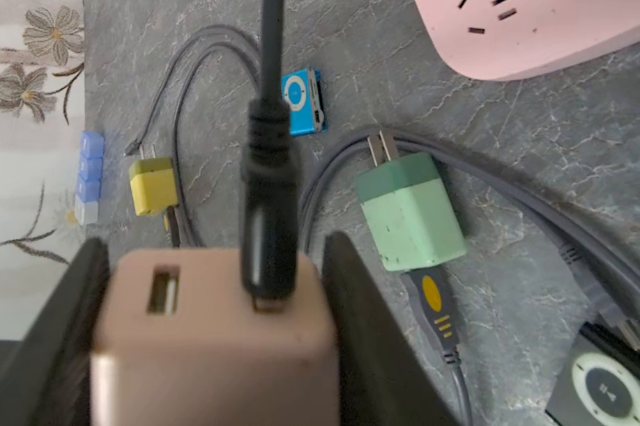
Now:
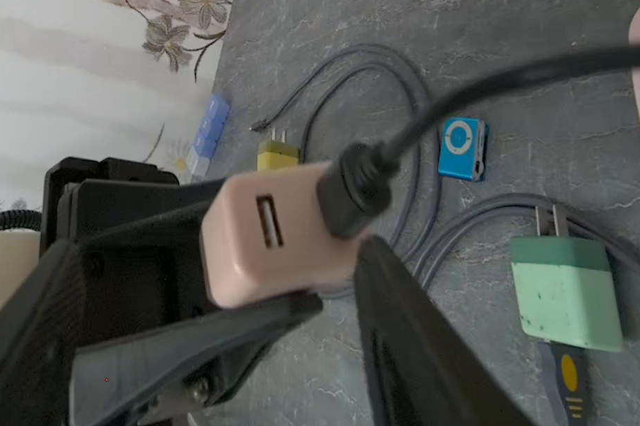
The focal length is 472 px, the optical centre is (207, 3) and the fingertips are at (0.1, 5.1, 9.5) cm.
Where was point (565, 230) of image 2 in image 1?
[394, 151]
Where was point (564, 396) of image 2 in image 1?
[432, 319]
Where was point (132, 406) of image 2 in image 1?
out of view
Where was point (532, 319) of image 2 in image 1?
[388, 254]
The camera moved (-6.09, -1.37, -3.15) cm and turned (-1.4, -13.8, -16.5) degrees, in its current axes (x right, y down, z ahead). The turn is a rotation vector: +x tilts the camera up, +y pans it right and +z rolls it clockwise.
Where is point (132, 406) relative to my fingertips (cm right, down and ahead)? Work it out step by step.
Match in image 1: out of view, so can't triangulate
Estimated depth ≈ 14.0 cm
Right of the camera ≈ -2.3 cm
Down from the camera ≈ 11.2 cm
From the fingertips = (right, down, depth) − fingertips = (-2.3, 11.2, 14.0) − (0.1, 5.1, 9.5) = (-2.4, 6.1, 4.5) cm
Between the fingers? no
